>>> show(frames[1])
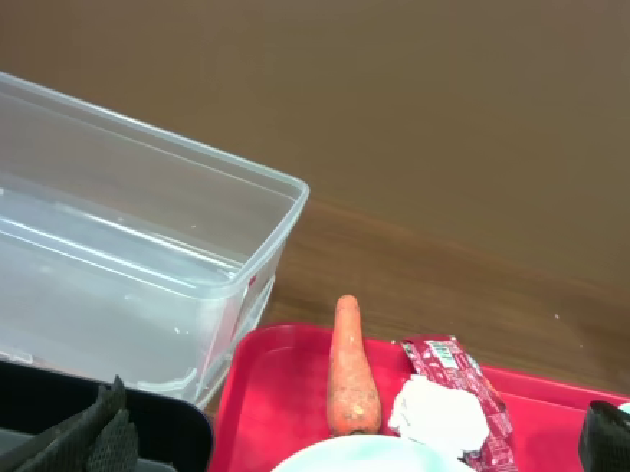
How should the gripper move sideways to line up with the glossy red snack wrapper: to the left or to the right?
right
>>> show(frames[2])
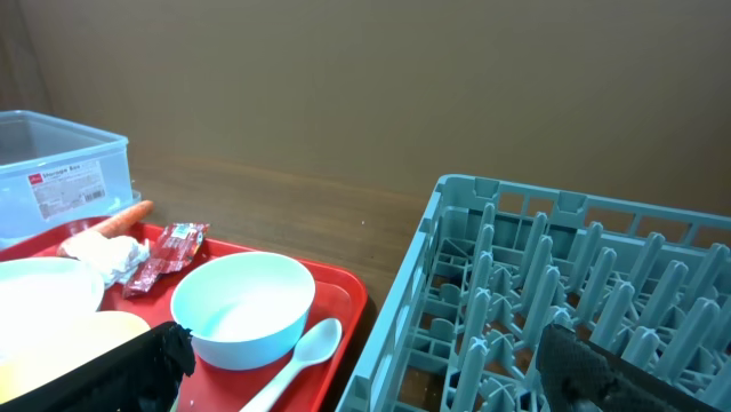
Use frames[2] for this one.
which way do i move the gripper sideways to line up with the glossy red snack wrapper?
left
